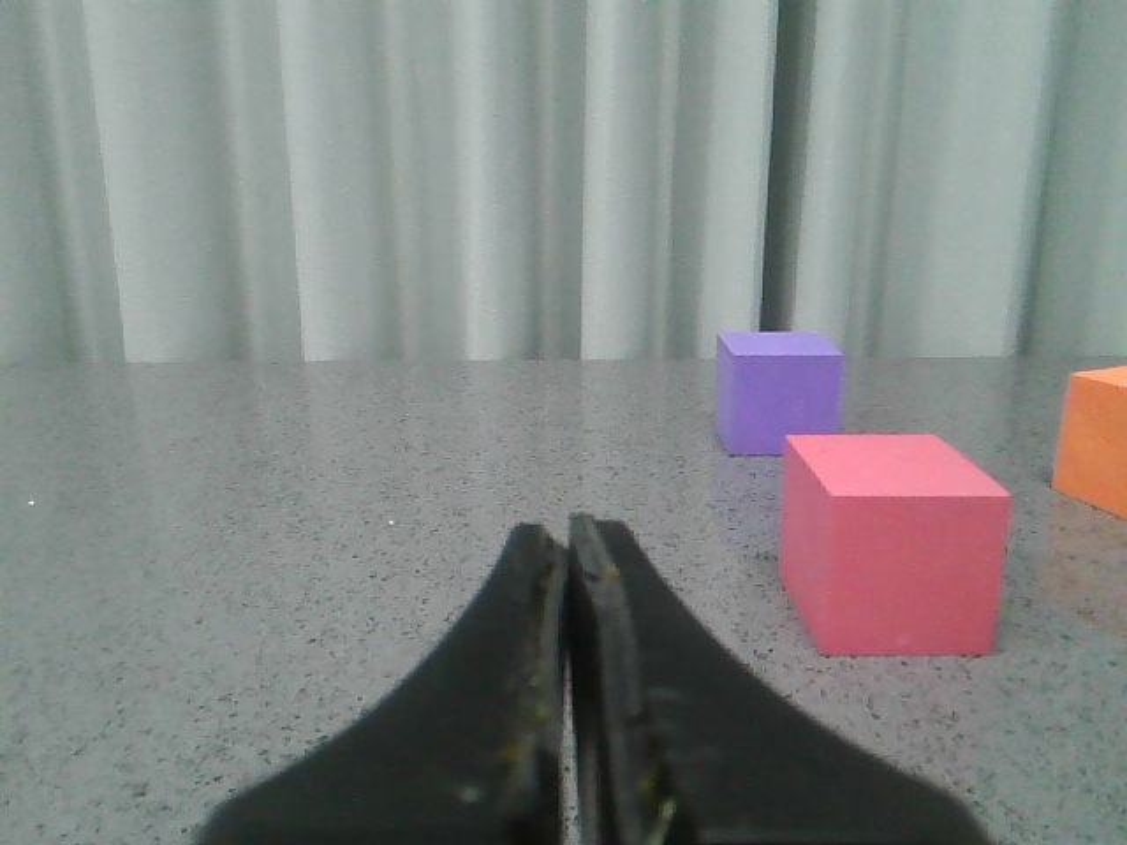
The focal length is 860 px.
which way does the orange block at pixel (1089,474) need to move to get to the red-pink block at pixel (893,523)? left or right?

left

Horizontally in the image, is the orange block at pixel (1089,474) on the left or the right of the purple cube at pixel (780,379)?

right

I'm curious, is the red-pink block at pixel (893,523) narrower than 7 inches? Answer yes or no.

yes

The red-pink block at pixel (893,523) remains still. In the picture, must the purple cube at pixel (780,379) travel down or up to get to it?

down

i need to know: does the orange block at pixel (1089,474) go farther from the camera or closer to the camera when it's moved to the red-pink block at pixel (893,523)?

closer

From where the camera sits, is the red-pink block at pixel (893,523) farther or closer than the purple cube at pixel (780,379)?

closer

